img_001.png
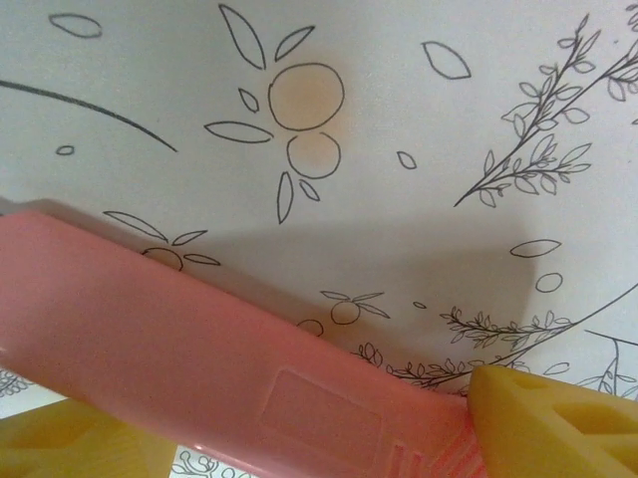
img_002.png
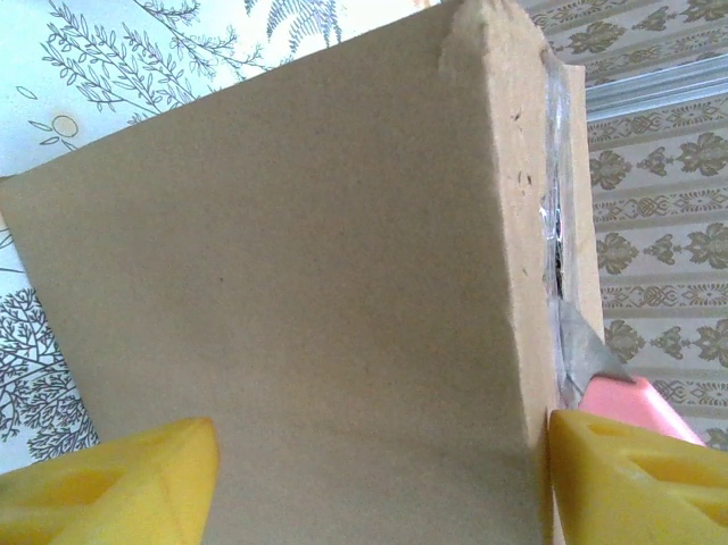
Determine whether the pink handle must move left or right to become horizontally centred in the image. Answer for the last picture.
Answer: Left.
